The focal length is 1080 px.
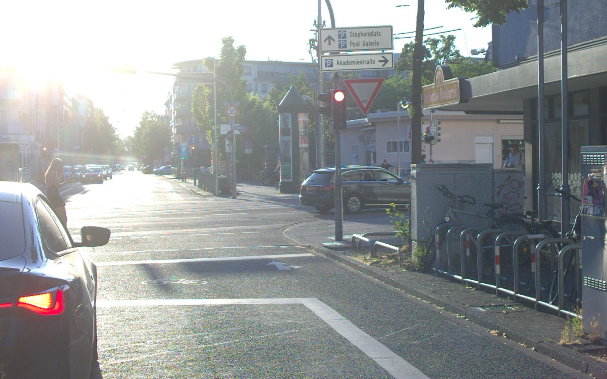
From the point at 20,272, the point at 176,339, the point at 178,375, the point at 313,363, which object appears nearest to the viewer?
the point at 20,272

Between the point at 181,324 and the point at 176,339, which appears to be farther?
the point at 181,324

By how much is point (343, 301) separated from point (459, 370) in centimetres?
431

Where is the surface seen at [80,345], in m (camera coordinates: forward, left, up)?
(5.03, 1.02, -0.74)

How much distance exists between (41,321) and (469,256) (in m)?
8.96

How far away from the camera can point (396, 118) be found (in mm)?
57661

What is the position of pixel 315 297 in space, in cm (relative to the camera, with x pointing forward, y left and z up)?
(1309, -17, -134)

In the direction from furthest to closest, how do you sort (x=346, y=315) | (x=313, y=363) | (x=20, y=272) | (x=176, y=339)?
(x=346, y=315) > (x=176, y=339) > (x=313, y=363) > (x=20, y=272)

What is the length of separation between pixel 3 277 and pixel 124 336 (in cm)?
509

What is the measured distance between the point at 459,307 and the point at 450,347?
7.72 ft

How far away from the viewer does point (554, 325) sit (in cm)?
1024

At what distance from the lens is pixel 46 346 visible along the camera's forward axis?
472 centimetres

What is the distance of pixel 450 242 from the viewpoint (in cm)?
1473

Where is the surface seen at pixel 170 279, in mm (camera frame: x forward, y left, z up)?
(14955, 1803, -1283)

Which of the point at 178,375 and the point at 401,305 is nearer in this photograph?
the point at 178,375

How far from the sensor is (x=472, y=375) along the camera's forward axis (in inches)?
321

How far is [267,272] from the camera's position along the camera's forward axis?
52.5 feet

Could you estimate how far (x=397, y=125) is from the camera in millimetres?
58187

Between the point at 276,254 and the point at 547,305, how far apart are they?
29.4ft

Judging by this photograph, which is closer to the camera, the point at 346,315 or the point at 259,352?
the point at 259,352

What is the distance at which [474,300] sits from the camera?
1210 centimetres

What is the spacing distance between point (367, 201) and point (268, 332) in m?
23.0

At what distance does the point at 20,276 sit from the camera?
492 cm
